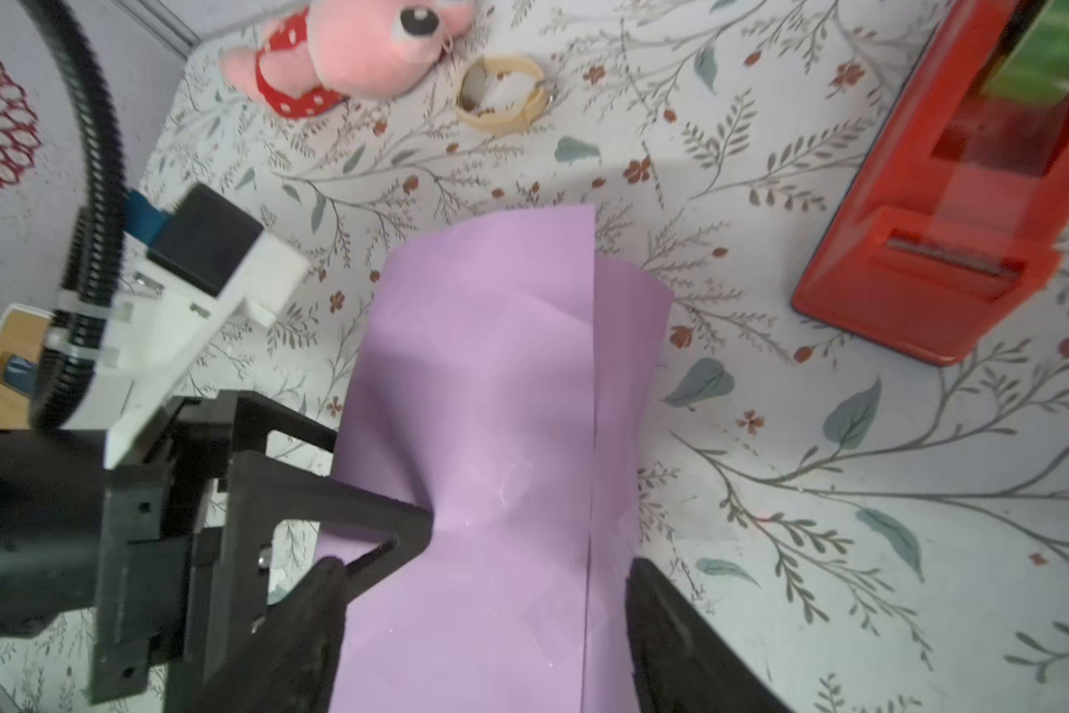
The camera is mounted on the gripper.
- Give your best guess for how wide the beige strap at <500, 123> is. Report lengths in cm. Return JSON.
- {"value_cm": 6.9}
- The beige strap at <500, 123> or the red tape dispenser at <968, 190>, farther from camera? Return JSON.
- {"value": "beige strap"}
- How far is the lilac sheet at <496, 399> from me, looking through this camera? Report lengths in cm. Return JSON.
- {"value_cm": 16.4}
